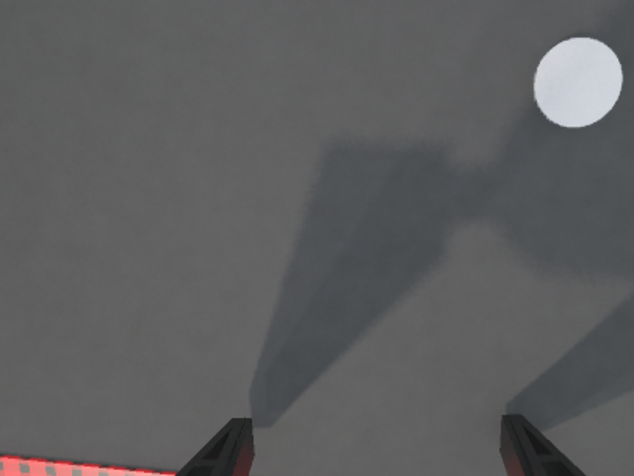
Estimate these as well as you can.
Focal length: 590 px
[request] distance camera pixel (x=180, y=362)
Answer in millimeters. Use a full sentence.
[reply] Seen from the camera, pixel (x=180, y=362) lies at a depth of 180 mm.
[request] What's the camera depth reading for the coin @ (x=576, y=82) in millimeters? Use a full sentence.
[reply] Looking through the camera, the coin @ (x=576, y=82) is about 141 mm away.
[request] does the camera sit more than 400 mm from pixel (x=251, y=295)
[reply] no
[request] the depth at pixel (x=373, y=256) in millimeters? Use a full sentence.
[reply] Along the camera's viewing axis, pixel (x=373, y=256) is 163 mm out.
